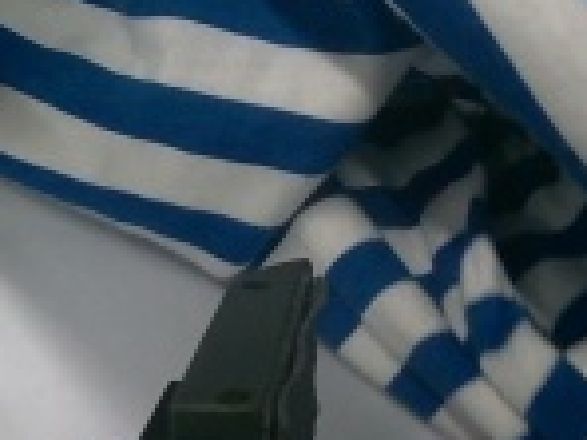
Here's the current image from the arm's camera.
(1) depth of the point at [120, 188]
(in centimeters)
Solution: Looks like 14.5 centimeters.
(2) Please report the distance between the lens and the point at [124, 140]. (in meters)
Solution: Looks like 0.141 meters.
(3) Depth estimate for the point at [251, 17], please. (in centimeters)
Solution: Somewhere near 13.0 centimeters.
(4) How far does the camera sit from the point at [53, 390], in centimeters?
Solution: Close to 13.8 centimeters.
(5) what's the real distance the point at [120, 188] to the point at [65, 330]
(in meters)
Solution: They're about 0.025 meters apart.
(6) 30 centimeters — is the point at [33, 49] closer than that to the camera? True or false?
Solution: True
